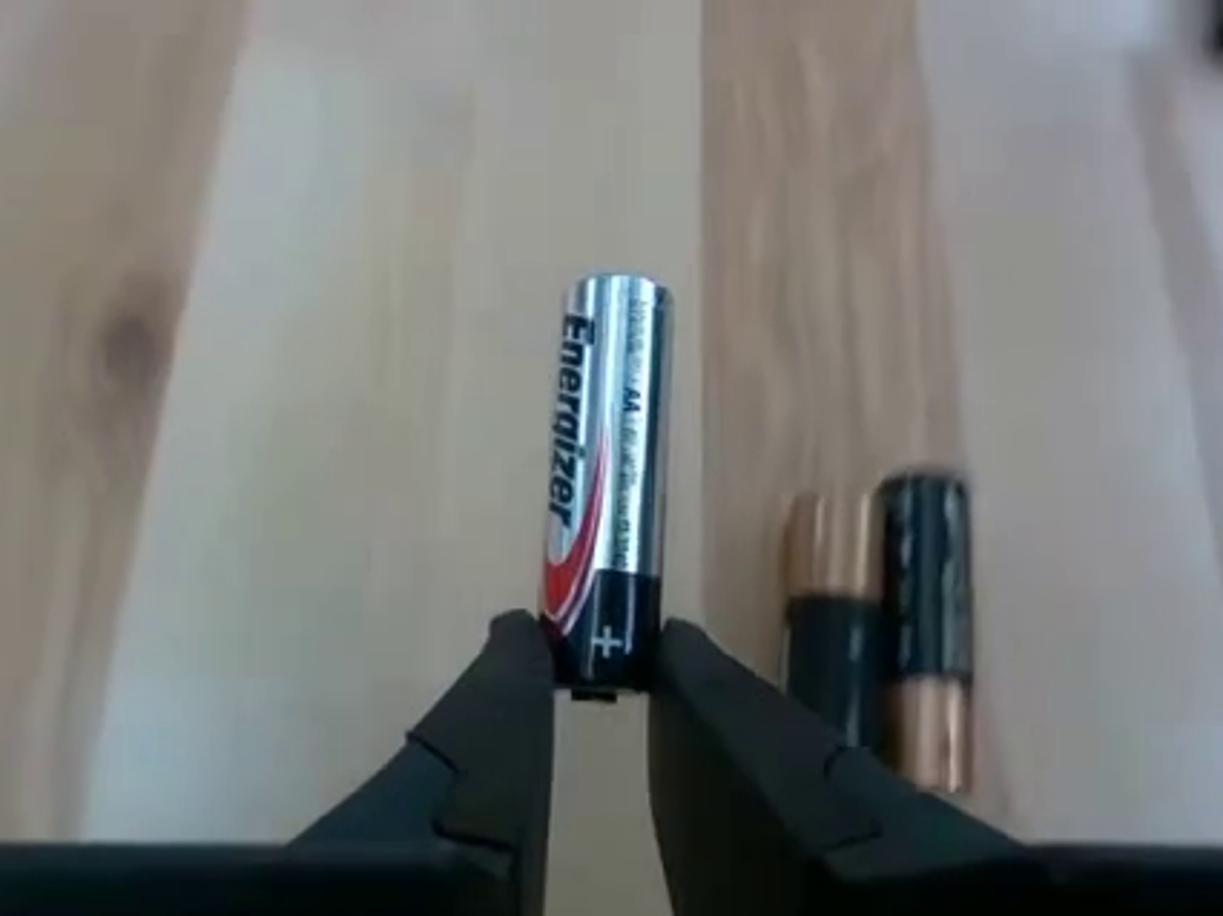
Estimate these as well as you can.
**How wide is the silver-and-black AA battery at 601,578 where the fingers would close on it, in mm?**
13 millimetres

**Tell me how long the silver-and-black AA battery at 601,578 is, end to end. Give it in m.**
0.05 metres

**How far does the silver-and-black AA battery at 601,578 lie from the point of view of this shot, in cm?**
10 centimetres

